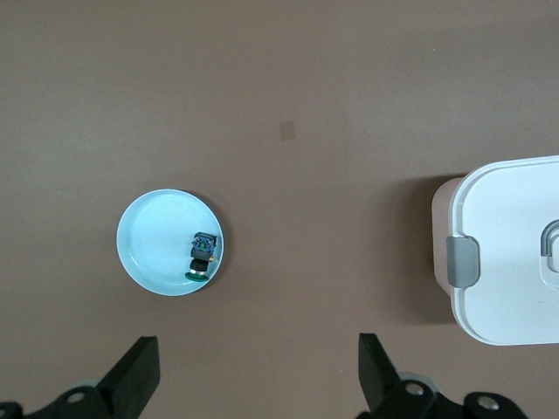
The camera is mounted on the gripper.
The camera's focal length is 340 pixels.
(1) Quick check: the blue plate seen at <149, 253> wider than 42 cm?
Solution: No
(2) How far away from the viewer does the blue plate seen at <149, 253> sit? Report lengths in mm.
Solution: Approximately 592 mm
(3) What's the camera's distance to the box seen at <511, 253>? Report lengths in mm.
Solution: Approximately 413 mm
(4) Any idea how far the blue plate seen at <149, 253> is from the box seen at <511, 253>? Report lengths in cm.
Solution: Approximately 54.5 cm
